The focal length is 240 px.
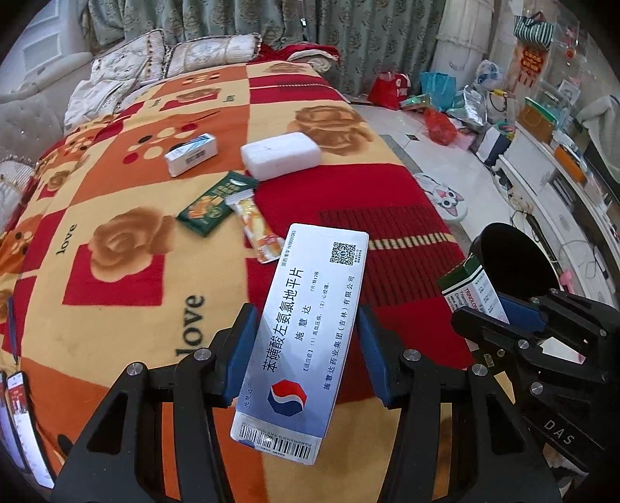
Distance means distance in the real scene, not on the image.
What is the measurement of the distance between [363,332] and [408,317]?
0.101 metres

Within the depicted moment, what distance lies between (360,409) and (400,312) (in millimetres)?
86

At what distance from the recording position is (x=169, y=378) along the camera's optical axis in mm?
66

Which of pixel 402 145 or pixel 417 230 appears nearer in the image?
pixel 417 230

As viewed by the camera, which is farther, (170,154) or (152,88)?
(152,88)

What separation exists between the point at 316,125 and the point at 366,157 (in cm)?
11.9

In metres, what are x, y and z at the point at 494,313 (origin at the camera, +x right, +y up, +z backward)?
(0.108, -0.035, -0.103)

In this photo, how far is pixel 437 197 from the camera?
2.543ft

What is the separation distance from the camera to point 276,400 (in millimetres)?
93

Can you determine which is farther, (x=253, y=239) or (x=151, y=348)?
(x=253, y=239)

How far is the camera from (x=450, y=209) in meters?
0.746

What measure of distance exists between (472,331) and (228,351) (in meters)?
0.124

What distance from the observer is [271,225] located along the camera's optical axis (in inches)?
9.15

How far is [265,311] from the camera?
0.115 m

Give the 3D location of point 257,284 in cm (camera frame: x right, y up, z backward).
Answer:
(-4.1, -2.6, -19.5)

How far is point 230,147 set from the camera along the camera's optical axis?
0.318 m

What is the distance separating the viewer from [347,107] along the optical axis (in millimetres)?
429

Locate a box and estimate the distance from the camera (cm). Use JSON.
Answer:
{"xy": [305, 332], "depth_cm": 10.7}
